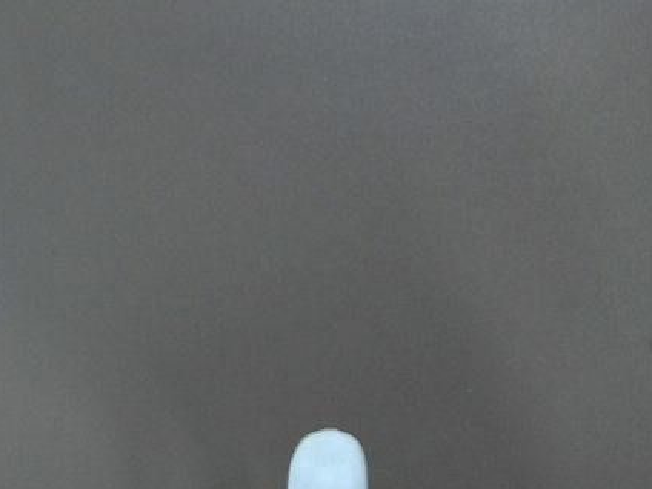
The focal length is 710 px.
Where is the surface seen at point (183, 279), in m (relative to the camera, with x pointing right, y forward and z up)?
(-0.056, 0.277, -0.014)

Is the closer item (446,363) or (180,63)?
(446,363)

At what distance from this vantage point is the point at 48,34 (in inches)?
11.57

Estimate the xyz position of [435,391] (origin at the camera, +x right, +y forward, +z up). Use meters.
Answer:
(0.039, 0.257, -0.053)

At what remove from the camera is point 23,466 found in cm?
28.9

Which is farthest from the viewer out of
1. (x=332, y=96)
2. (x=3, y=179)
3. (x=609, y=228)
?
(x=3, y=179)

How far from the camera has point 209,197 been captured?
0.277 meters

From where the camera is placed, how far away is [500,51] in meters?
0.258

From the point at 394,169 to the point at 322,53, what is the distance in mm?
52

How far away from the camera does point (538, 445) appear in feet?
0.818

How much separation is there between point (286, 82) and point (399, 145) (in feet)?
0.162

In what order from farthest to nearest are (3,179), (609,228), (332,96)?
(3,179), (332,96), (609,228)

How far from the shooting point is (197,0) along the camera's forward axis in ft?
0.923

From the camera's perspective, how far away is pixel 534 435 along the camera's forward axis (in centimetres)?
25.0

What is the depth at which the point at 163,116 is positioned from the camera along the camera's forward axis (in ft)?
0.925

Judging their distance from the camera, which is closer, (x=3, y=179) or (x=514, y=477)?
(x=514, y=477)

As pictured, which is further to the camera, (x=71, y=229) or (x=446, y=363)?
(x=71, y=229)

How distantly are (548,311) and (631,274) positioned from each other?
1.14 inches

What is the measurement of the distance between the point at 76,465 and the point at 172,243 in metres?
0.102

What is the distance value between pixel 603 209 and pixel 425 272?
0.205 feet

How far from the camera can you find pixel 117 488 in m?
0.280

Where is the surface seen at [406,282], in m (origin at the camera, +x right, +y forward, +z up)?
(0.029, 0.261, -0.014)
